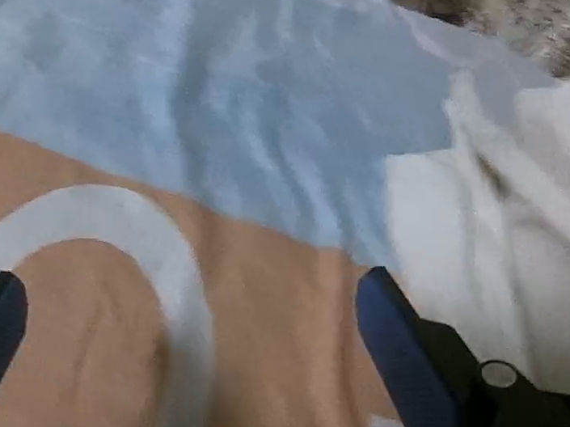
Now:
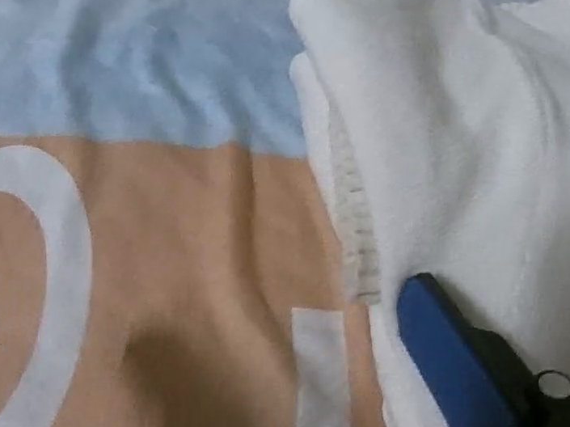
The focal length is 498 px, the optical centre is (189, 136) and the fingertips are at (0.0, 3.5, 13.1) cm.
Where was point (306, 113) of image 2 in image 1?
[396, 232]
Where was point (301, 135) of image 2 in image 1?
[390, 254]
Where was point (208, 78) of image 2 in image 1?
[316, 166]
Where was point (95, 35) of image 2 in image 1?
[204, 73]
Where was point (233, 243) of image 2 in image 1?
[336, 354]
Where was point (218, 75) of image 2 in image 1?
[325, 165]
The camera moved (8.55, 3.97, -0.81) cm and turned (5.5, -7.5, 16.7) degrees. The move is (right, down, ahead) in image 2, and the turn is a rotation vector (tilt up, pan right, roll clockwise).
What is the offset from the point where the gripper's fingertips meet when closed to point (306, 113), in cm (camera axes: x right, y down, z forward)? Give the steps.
Match in image 1: (396, 232)
Lens distortion: too large to triangulate
Depth ≈ 18.6 cm
Right of the camera = (x - centre x) × depth / focal length = (306 - 189) × 18.6 / 498 = 4.4 cm
Down from the camera = (y - centre y) × depth / focal length = (113 - 136) × 18.6 / 498 = -0.9 cm
Offset = (right, down, depth) - fingertips = (4.4, -0.9, 18.6) - (0.0, 3.5, 13.1) = (4.4, -4.4, 5.5) cm
Between the fingers? no
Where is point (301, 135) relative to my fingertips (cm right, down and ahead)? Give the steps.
Match in image 1: (390, 254)
Lens distortion: too large to triangulate
Depth ≈ 19.7 cm
Right of the camera = (x - centre x) × depth / focal length = (301 - 189) × 19.7 / 498 = 4.4 cm
Down from the camera = (y - centre y) × depth / focal length = (135 - 136) × 19.7 / 498 = 0.0 cm
Offset = (right, down, depth) - fingertips = (4.4, 0.0, 19.7) - (0.0, 3.5, 13.1) = (4.4, -3.5, 6.6) cm
Between the fingers? no
